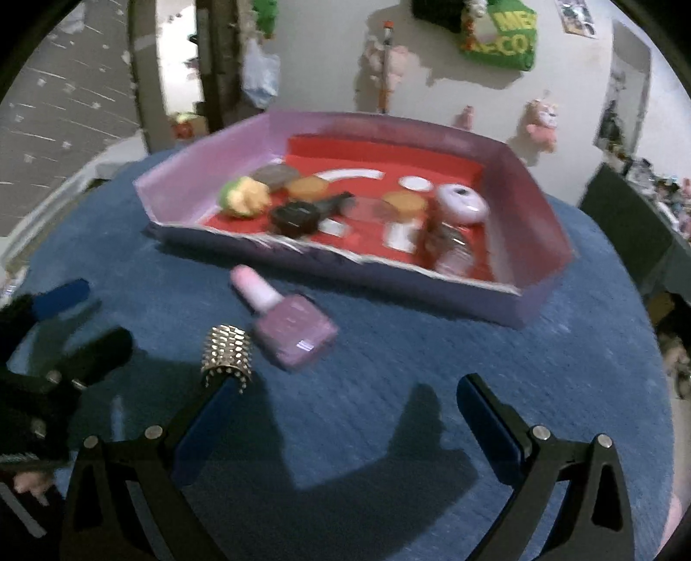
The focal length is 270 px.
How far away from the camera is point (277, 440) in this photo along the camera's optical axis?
4.19 inches

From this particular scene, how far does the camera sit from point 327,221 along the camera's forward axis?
0.22m

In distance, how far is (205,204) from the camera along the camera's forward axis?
25.4cm

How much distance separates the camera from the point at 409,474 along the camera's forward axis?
95mm

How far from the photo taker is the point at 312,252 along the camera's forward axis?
0.15m

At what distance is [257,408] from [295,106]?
151.6cm

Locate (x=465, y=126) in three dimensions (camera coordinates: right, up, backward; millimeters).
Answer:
(547, 723, -988)

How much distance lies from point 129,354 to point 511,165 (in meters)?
0.34

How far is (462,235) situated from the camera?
0.17 meters

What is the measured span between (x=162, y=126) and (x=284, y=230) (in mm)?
2511

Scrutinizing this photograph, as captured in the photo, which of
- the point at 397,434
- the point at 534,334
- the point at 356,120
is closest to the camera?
the point at 397,434

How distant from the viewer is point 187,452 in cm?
5.9

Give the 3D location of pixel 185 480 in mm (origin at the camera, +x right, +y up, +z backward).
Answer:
(-50, -60, -53)

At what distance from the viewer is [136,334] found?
143 millimetres

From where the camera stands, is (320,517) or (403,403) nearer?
(320,517)

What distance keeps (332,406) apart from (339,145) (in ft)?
0.99

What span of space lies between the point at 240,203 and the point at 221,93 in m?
0.67

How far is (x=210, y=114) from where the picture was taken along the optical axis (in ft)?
2.01

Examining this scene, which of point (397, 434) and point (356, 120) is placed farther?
point (356, 120)

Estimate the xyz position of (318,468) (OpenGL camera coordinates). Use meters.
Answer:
(-0.012, -0.084, -0.098)

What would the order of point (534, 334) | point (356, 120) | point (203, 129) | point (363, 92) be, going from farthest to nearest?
point (203, 129) > point (363, 92) > point (356, 120) > point (534, 334)

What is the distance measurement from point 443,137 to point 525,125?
1121mm

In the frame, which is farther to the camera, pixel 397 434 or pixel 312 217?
pixel 312 217
